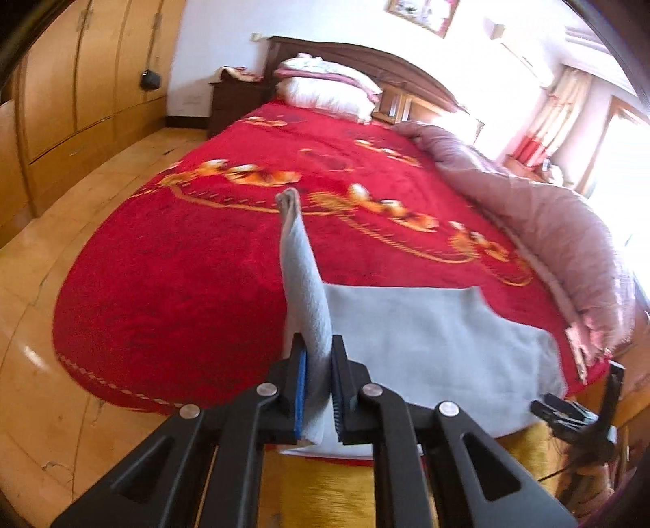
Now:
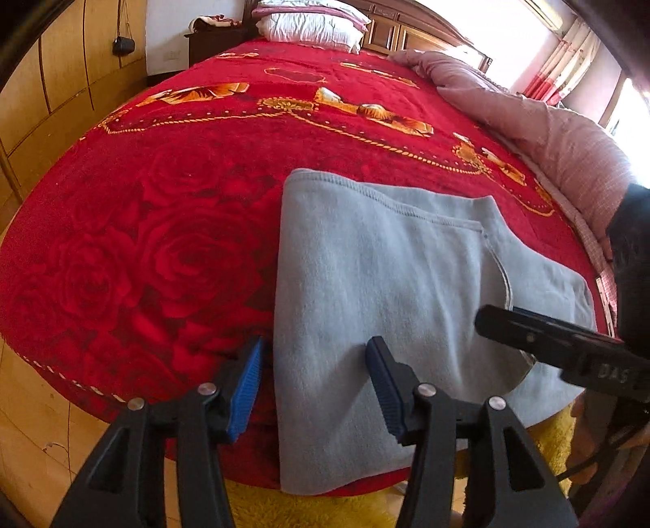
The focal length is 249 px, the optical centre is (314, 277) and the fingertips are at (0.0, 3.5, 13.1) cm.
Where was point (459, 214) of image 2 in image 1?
[452, 301]
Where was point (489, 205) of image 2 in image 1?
[475, 293]
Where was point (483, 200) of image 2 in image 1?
[471, 290]
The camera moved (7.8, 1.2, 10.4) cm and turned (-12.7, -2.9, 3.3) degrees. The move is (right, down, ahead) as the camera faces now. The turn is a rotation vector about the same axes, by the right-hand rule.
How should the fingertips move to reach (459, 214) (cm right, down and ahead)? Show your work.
Same point in image 1: (452, 301)
Lens distortion: too large to triangulate
Depth by eye: about 18.2 cm
Right of the camera: about 12.3 cm
Down from the camera: about -5.3 cm
From the fingertips = (right, down, depth) - fingertips = (12.3, -5.3, 18.2) - (0.0, 3.5, 13.1) = (12.3, -8.8, 5.1) cm
Would closing now pinch that exact spot? no
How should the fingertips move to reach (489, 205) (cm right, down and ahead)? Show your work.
Same point in image 1: (475, 293)
Lens distortion: too large to triangulate
Depth by eye: about 19.0 cm
Right of the camera: about 16.8 cm
Down from the camera: about -6.9 cm
From the fingertips = (right, down, depth) - fingertips = (16.8, -6.9, 19.0) - (0.0, 3.5, 13.1) = (16.8, -10.4, 5.9) cm
Would closing now pinch that exact spot? no
